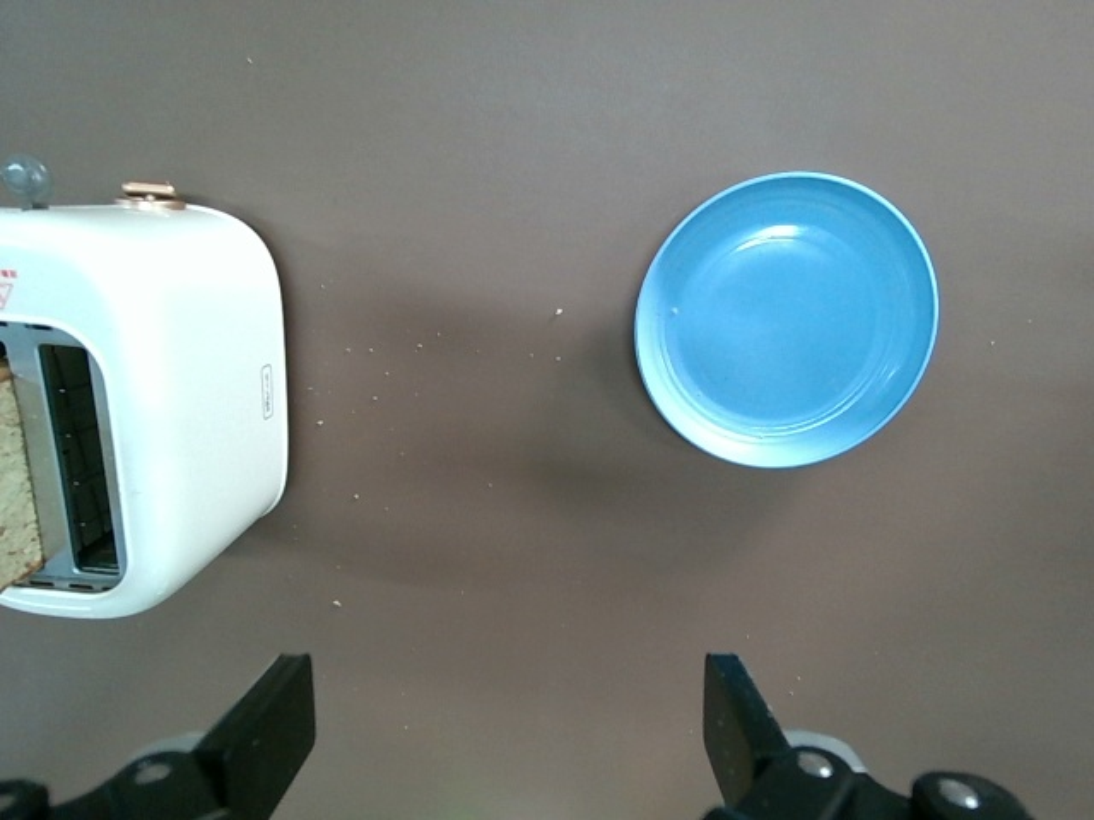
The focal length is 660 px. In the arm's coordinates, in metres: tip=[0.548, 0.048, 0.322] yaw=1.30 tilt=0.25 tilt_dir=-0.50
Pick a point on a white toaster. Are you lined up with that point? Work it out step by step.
White toaster: pixel (146, 402)
Going straight down, the gripper lands at: (564, 351)
Offset right in the image ~ -0.204 m
Offset up in the image ~ 0.014 m, ignoring height (the point only appears below the landing spot because of the viewpoint)
Image right, in the arm's axes = (cos(yaw), sin(yaw)) = (cos(1.30), sin(1.30)) = (0.267, 0.964)
Image up, in the arm's axes = (-sin(yaw), cos(yaw)) = (-0.964, 0.267)
Move = offset right * image right + offset up * image up = -0.204 * (0.267, 0.964) + 0.014 * (-0.964, 0.267) = (-0.068, -0.193) m
Goal = tip + move = (0.548, 0.048) + (-0.068, -0.193) = (0.480, -0.145) m
Distance to move = sqrt((-0.068)**2 + (-0.193)**2) = 0.205 m
Lined up (within 0.02 m)? 0.205 >= 0.02, so no
